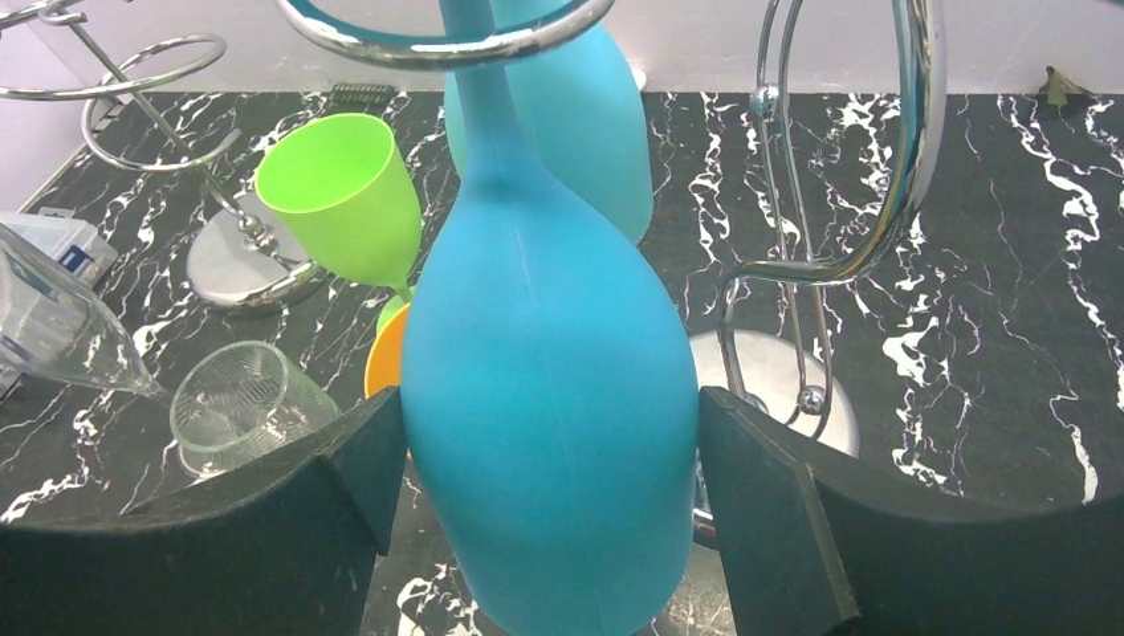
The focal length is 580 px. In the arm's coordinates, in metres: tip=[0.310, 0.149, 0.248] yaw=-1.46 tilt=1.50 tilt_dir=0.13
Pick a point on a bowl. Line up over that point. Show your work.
Bowl: pixel (550, 398)
Where the gripper would land: (532, 391)
Gap right in the picture ≈ 0.011 m
Gap up in the picture ≈ -0.019 m
Picture right, in the arm's axes = (cos(yaw), sin(yaw)) = (cos(-1.46), sin(-1.46)) = (0.111, -0.994)
Picture up, in the arm's axes = (-sin(yaw), cos(yaw)) = (0.994, 0.111)
Move = gap right × picture right + gap up × picture up = 0.011 × (0.111, -0.994) + (-0.019) × (0.994, 0.111) = (-0.018, -0.013) m
Target = tip + move = (0.310, 0.149) + (-0.018, -0.013) = (0.292, 0.136) m
Length of the move = √((-0.018)² + (-0.013)²) = 0.022 m
Lined up to begin with (within 0.02 m)? 0.022 ≥ 0.02, so no
